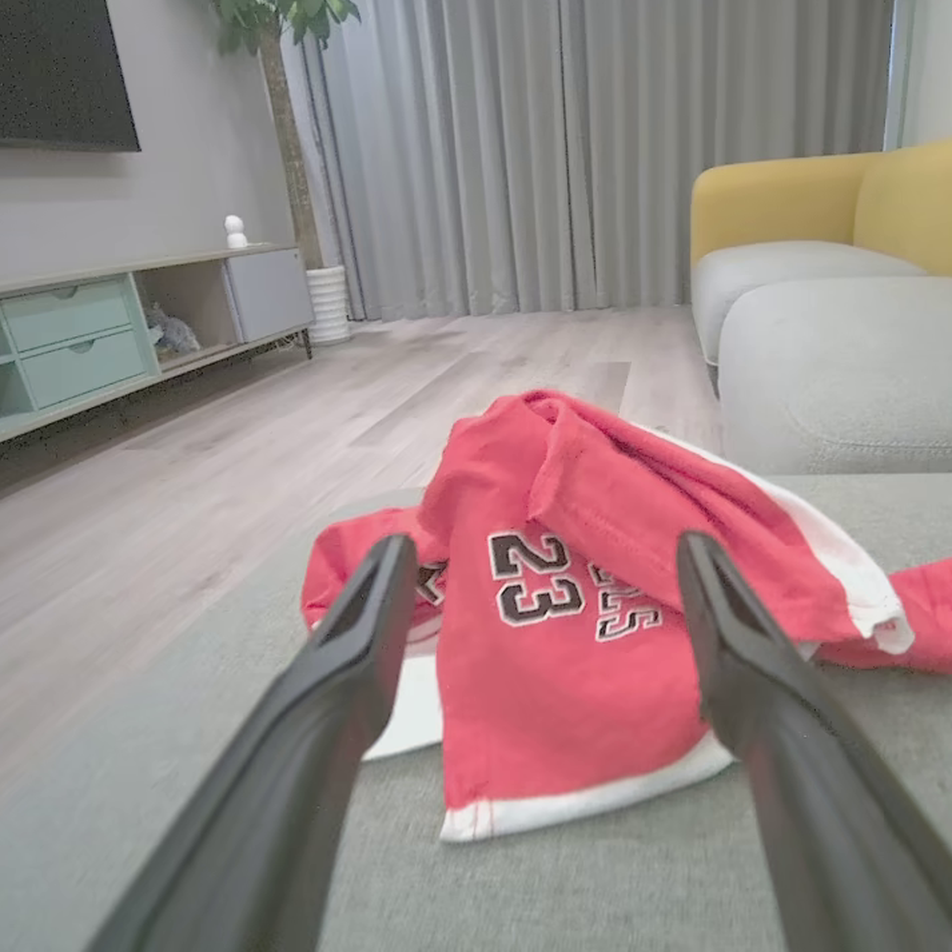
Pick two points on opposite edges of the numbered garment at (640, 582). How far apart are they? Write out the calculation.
Real span ≈ 15.5 cm
Edge pixels: (565, 396), (717, 770)
Span in pixels = √((717 − 565)² + (770 − 396)²) = 404 px
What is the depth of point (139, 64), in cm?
235.0
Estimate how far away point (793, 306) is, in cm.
118.0
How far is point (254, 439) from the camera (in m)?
1.878
